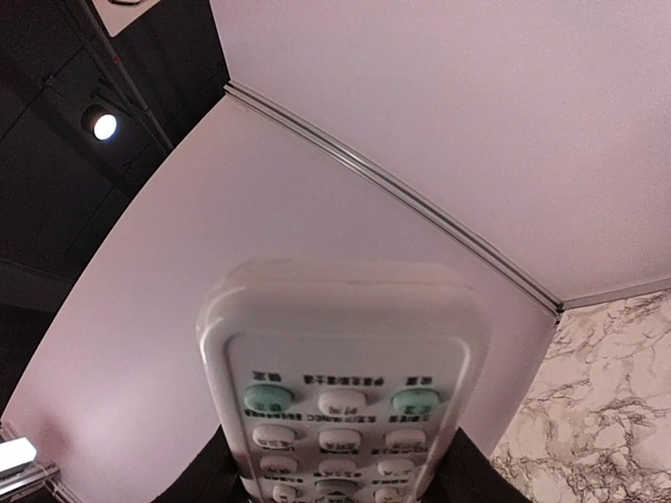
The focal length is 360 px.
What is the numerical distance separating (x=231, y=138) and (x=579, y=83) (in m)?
0.714

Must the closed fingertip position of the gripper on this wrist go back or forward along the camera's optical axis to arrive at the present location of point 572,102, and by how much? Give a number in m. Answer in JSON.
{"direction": "forward", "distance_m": 0.245}

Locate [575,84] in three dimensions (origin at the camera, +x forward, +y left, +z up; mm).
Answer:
(318, -284, 189)

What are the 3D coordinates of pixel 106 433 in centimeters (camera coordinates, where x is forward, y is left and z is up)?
(60.7, 47.4, -39.6)

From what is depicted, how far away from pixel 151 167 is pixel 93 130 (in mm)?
1374

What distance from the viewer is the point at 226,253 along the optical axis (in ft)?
2.406

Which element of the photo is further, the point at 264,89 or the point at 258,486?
the point at 264,89

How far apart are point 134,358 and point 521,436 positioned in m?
0.775

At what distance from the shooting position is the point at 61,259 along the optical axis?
2.658 m

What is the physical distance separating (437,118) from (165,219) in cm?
59.0

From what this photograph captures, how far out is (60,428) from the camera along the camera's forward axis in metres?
0.595

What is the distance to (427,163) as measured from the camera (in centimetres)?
65.9

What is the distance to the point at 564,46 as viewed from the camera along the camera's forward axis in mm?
290

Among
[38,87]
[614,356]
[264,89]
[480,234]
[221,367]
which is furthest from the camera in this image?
[38,87]

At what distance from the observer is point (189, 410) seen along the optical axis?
0.640m

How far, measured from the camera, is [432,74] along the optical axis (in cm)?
46.1

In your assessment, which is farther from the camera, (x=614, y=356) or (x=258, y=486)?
(x=614, y=356)

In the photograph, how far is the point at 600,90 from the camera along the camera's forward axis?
0.299m

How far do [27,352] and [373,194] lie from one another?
133.98 inches

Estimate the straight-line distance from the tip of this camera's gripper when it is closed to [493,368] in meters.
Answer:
0.721

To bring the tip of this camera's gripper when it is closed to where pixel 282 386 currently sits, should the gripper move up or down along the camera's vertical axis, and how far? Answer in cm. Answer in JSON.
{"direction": "up", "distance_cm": 2.9}

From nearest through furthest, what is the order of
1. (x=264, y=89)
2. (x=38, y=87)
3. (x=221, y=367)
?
(x=221, y=367) < (x=264, y=89) < (x=38, y=87)

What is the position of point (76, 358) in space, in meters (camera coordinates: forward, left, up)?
(0.643, 0.556, -0.244)

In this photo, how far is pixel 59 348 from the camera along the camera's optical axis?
0.645 m

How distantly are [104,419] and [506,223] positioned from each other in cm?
92.5

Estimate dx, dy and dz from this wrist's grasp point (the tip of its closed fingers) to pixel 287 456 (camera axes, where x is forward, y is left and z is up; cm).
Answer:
(-3.0, 1.0, 1.0)

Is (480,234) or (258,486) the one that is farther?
(480,234)
